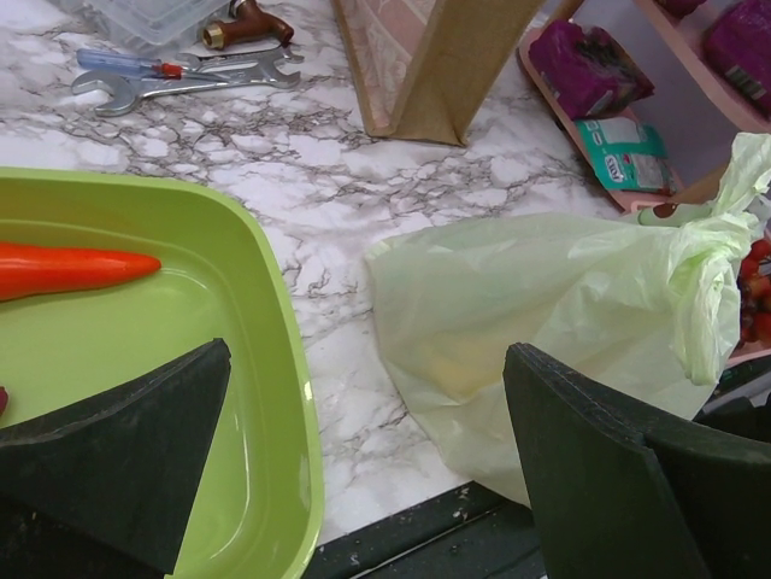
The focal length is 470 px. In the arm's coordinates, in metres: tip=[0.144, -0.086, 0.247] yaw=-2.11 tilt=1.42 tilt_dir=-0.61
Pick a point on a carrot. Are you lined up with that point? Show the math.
Carrot: at (33, 270)
Going straight down, the gripper lands at: (249, 473)
Offset right in the picture ≈ -0.164 m
Offset up in the picture ≈ 0.112 m
Picture right, in the arm's axes = (cos(yaw), sin(yaw)) = (cos(-2.11), sin(-2.11)) = (-0.513, -0.858)
Picture up, in the arm's axes = (-sin(yaw), cos(yaw)) = (0.858, -0.513)
Move = offset right × picture right + offset up × picture up = -0.164 × (-0.513, -0.858) + 0.112 × (0.858, -0.513) = (0.180, 0.083) m
Goal = tip + move = (0.144, -0.086) + (0.180, 0.083) = (0.324, -0.003) m
Length of the move = √(0.180² + 0.083²) = 0.198 m
Lined up (within 0.02 m)? 0.198 ≥ 0.02, so no
